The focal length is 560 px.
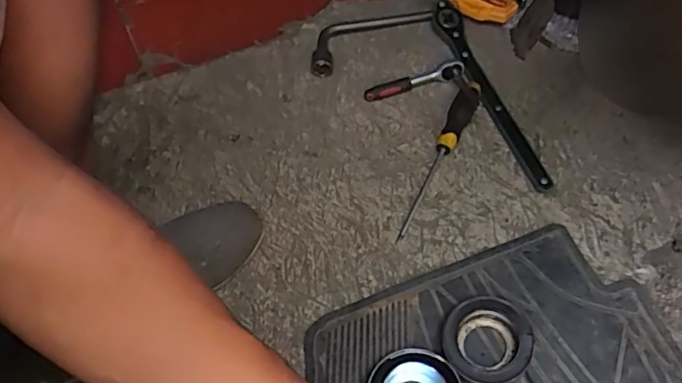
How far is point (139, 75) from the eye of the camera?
85.7 cm

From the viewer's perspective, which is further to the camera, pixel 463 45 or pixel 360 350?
pixel 463 45

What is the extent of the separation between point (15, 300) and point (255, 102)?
53.1 cm

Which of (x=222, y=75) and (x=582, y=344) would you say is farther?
(x=222, y=75)

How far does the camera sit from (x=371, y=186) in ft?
2.37

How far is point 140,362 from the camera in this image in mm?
330

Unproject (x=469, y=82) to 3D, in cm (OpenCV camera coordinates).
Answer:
(17.9, -15.2, 78.1)

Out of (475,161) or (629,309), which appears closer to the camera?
(629,309)

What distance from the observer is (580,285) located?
0.62 meters

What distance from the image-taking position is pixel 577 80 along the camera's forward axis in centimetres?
77.6

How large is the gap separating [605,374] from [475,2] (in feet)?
1.86

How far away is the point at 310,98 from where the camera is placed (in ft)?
2.67

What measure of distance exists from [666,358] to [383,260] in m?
0.33

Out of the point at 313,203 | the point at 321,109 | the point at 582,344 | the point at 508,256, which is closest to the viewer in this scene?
the point at 582,344

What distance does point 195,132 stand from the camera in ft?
2.58

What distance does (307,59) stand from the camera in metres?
0.84

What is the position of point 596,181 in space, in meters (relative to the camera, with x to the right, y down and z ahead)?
(0.327, -0.014, 0.694)

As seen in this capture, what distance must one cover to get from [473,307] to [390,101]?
0.34 m

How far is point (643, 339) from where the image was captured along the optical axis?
1.900ft

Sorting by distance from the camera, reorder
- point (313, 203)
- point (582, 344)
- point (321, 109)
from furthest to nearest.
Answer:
point (321, 109) > point (313, 203) > point (582, 344)

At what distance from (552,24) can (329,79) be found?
330 mm

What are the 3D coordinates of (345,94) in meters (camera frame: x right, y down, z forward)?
(0.008, -0.138, 0.816)

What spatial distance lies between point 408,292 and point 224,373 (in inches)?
12.50
